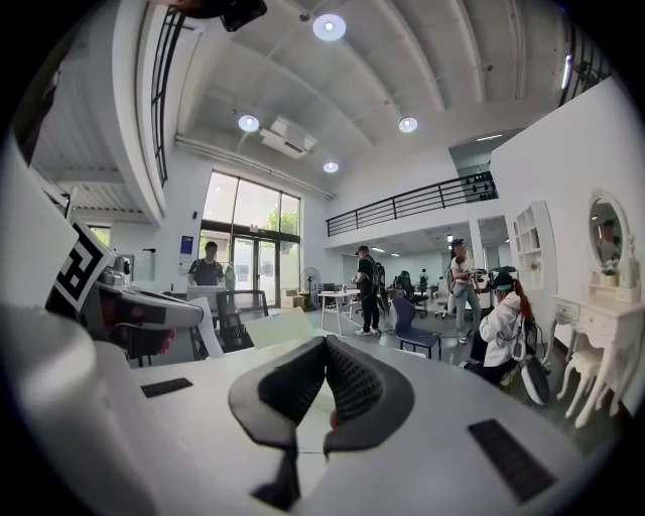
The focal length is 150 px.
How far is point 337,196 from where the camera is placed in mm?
7746

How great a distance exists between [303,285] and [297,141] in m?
5.869

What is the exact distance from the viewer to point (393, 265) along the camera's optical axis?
8480mm

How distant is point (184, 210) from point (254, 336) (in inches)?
227.11

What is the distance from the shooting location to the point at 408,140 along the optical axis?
517.0 cm

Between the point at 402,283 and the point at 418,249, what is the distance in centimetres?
453.5

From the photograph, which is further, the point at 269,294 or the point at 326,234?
the point at 326,234

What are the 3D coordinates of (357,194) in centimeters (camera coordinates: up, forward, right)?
(308.6, 690.5, 156.7)

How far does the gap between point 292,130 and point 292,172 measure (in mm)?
2054

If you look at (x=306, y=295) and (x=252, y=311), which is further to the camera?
(x=306, y=295)

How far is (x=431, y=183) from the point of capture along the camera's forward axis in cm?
471.9

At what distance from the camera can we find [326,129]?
5.088m

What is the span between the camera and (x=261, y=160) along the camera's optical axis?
5.457m

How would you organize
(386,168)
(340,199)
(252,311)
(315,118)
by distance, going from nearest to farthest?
(252,311) < (315,118) < (386,168) < (340,199)

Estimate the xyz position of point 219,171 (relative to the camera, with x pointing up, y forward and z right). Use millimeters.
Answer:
(3401, 4819, -4132)

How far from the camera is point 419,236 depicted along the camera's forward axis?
579.8 cm

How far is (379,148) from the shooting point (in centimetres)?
605.4

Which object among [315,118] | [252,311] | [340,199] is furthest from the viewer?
[340,199]

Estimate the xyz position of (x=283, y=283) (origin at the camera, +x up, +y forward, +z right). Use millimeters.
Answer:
(-1104, 6464, -1776)

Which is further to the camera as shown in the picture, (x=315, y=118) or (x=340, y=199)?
(x=340, y=199)

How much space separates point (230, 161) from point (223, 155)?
371 millimetres

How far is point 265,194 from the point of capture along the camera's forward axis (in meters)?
6.155

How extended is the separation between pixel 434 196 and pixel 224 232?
25.758 feet
